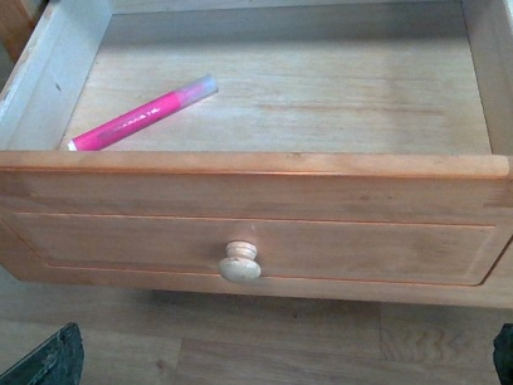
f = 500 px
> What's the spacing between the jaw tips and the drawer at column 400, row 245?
7.7 in
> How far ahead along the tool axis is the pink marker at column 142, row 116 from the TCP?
12.2 in
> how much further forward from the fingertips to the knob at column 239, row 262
6.2 in
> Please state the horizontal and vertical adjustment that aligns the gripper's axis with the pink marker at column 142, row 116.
left 3.3 in, down 2.2 in
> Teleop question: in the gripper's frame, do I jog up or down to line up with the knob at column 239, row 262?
down
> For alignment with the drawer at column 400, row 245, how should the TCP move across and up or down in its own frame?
right 3.2 in, down 3.1 in
